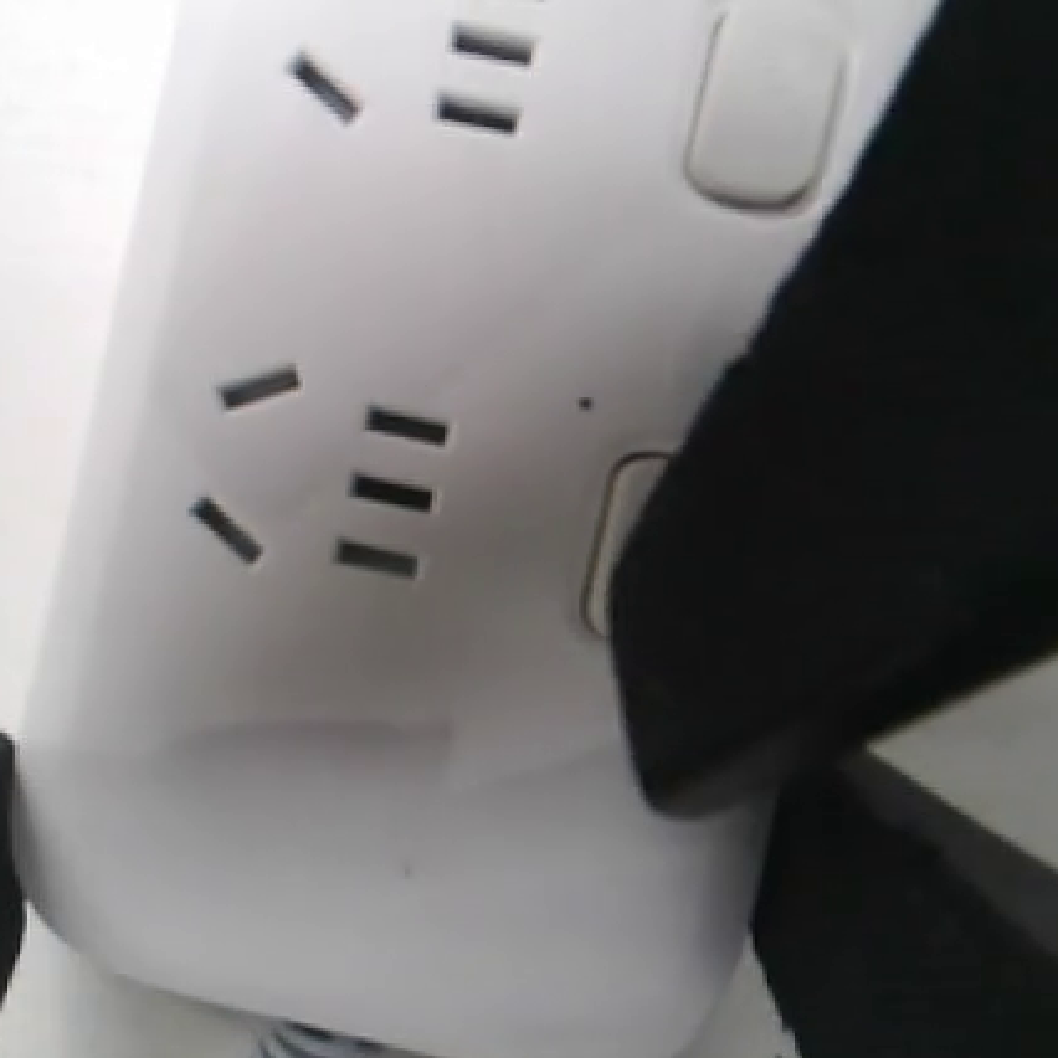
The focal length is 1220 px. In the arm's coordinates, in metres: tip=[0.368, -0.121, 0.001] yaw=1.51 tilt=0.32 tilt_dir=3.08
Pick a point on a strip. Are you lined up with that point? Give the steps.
Strip: pixel (336, 619)
Spot straight below the gripper: (397, 867)
Gap right in the picture: about -0.006 m
Gap up in the picture: about 0.026 m
Picture right, in the arm's axes = (cos(yaw), sin(yaw)) = (cos(1.51), sin(1.51)) = (0.061, 0.998)
Picture up, in the arm's axes = (-sin(yaw), cos(yaw)) = (-0.998, 0.061)
Move = gap right * picture right + gap up * picture up = -0.006 * (0.061, 0.998) + 0.026 * (-0.998, 0.061) = (-0.026, -0.004) m
Target = tip + move = (0.368, -0.121) + (-0.026, -0.004) = (0.342, -0.125) m
Distance to move = sqrt((-0.026)^2 + (-0.004)^2) = 0.026 m
Lined up (within 0.02 m)? 0.026 >= 0.02, so no
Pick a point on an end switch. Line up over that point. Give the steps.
End switch: pixel (612, 535)
Spot straight below the gripper: (397, 867)
Gap right in the picture: about 0.018 m
Gap up in the picture: about 0.033 m
Picture right, in the arm's axes = (cos(yaw), sin(yaw)) = (cos(1.51), sin(1.51)) = (0.061, 0.998)
Picture up, in the arm's axes = (-sin(yaw), cos(yaw)) = (-0.998, 0.061)
Move = gap right * picture right + gap up * picture up = 0.018 * (0.061, 0.998) + 0.033 * (-0.998, 0.061) = (-0.032, 0.020) m
Target = tip + move = (0.368, -0.121) + (-0.032, 0.020) = (0.336, -0.101) m
Distance to move = sqrt((-0.032)^2 + 0.020^2) = 0.038 m
Lined up to begin with (within 0.02 m)? 0.038 >= 0.02, so no
